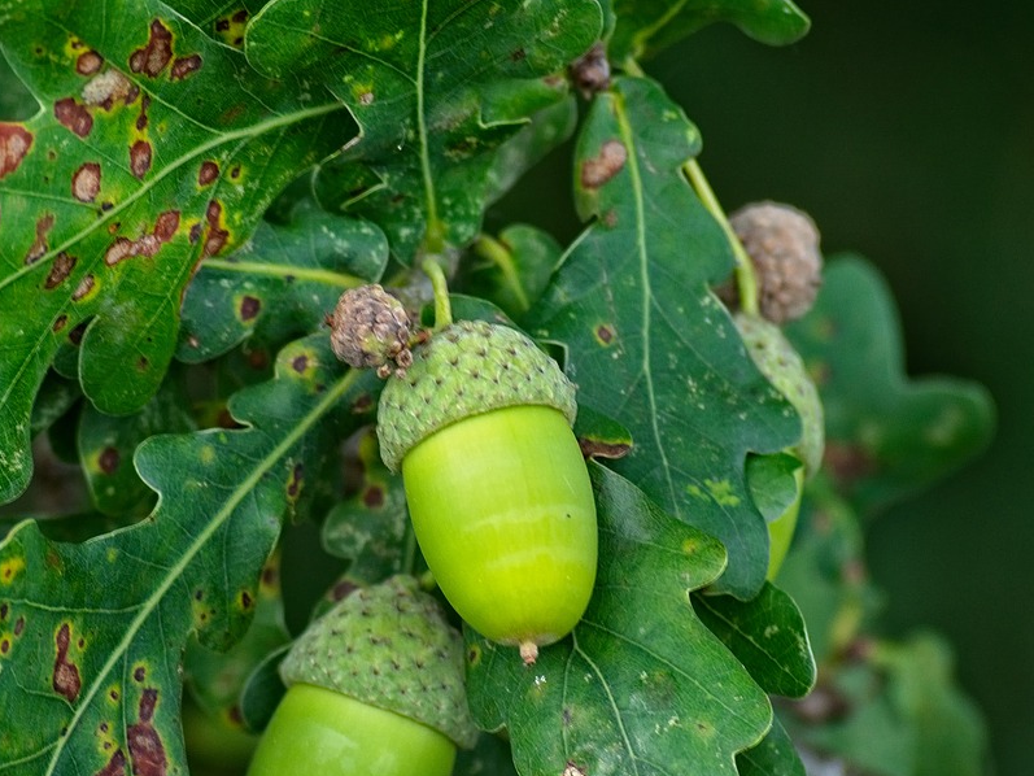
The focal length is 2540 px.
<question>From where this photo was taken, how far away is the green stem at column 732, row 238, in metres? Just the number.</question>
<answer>0.223</answer>
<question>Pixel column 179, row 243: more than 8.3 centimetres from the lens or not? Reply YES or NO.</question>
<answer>YES</answer>
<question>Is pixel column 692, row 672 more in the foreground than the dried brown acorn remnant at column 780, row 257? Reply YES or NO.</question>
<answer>YES</answer>
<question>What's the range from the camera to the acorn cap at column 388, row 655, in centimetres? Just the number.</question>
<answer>20.6</answer>
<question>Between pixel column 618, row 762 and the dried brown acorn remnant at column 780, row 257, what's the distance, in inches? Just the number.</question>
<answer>2.3</answer>
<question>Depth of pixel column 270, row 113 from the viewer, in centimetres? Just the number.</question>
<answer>20.6</answer>
